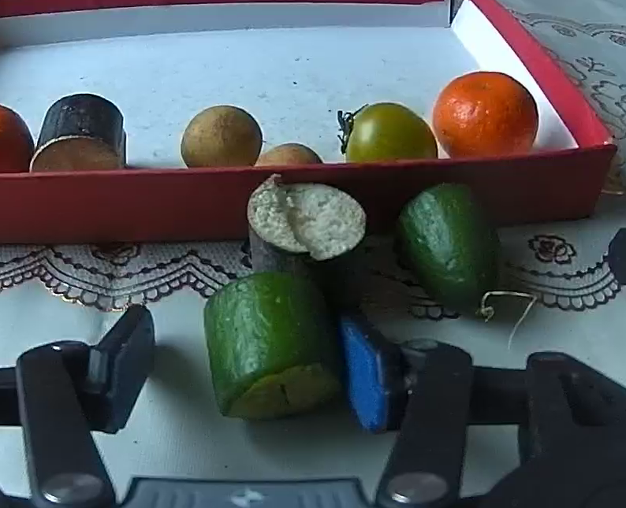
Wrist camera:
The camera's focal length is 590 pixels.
Q: Is the red tray near <184, 210> nearer the camera than the green cut chunk near <271, 356>, or is it the reverse?
A: green cut chunk
Q: Could you estimate how far the spot at <471, 292> is from the camera? Use inches.
A: 6.9
Q: I need to know: is the spot at <447, 59> nearer the camera than the spot at <329, 282> is? Write 1 for yes and 0 for no.
A: 0
